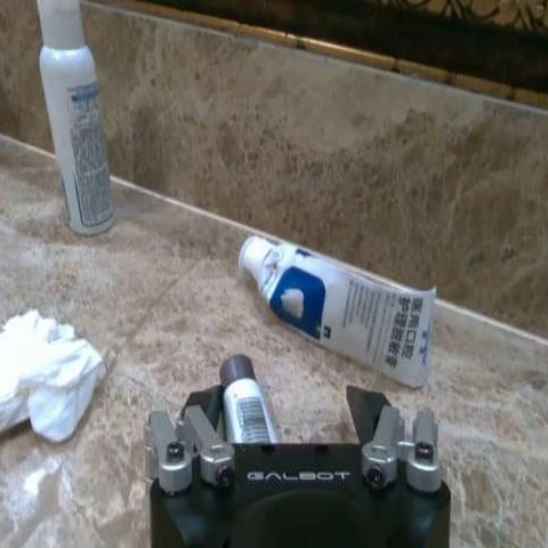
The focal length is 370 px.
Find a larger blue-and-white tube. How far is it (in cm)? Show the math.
Pixel: (338, 308)
Endpoints: (257, 286), (430, 340)
Apparent size = sqrt((430 - 257)^2 + (340 - 286)^2) = 181 px
True size: about 11.8 cm
Depth = focal length * true size / apparent size = 370 * 11.8 / 181 = 24.1 cm
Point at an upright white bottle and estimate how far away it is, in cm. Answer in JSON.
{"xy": [79, 126], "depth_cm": 28.1}
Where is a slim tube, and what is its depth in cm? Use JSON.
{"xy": [244, 404], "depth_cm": 19.1}
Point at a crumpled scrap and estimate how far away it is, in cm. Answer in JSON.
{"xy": [25, 376], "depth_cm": 19.6}
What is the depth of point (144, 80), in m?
0.331
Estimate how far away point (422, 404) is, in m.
0.236
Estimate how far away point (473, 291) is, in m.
0.289
